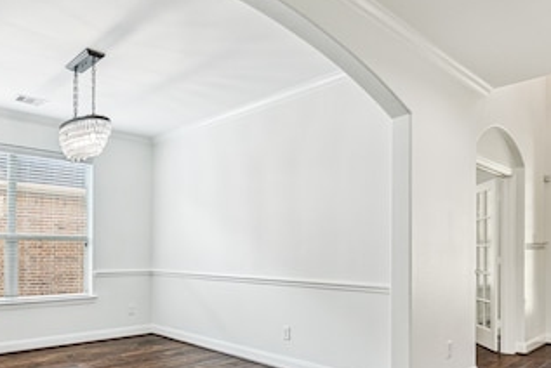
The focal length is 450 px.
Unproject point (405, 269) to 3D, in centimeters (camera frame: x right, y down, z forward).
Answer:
(93, 64, 327)

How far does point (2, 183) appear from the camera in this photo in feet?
16.5

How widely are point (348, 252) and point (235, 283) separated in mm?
1494

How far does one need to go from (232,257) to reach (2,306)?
102 inches

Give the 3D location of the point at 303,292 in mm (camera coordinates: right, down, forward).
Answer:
(253, 1034, 4164)

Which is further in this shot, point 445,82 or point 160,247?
point 160,247

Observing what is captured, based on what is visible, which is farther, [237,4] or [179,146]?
[179,146]

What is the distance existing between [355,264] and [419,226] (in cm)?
69

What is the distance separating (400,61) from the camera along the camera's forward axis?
329 centimetres

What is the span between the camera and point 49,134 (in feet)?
17.7

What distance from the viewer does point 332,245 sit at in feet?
13.2

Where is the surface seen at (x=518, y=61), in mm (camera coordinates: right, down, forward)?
(1856, -901, 3766)

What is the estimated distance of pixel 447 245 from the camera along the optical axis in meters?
3.69

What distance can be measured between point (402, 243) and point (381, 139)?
2.97 feet

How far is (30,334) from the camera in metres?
4.87

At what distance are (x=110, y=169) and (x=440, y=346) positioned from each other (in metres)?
4.44

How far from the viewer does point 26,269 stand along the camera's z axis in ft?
16.6

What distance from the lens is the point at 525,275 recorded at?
16.8 feet

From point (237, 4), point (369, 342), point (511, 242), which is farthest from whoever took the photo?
point (511, 242)

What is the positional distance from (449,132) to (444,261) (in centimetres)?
103

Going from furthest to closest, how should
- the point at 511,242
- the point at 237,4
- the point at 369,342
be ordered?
the point at 511,242, the point at 369,342, the point at 237,4

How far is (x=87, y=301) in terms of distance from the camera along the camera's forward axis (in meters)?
5.42

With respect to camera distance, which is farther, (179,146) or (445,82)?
(179,146)
